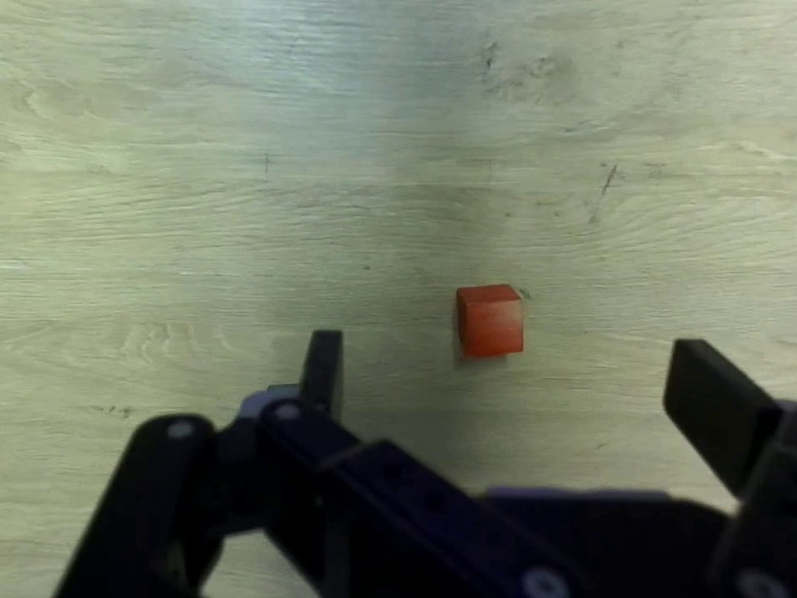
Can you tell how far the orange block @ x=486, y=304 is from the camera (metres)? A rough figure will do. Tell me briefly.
The orange block @ x=486, y=304 is at a depth of 0.43 m.

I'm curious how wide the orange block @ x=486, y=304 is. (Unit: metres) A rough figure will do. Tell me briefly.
A grasp on the orange block @ x=486, y=304 requires a jaw opening of about 0.04 m.

